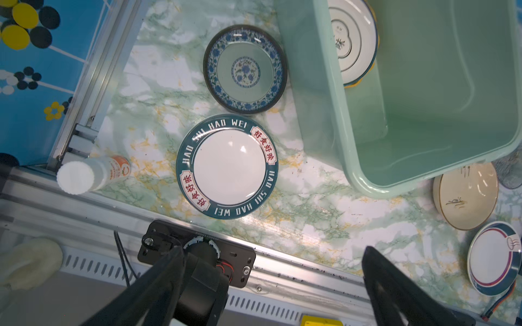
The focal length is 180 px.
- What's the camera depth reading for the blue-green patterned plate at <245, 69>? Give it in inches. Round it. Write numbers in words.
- Fourteen inches.
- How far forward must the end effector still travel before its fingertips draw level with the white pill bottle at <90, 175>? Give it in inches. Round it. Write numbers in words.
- Five inches.
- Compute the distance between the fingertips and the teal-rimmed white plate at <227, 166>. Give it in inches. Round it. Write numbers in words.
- Eleven inches.
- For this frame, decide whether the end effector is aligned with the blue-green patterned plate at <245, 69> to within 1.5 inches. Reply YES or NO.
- NO.
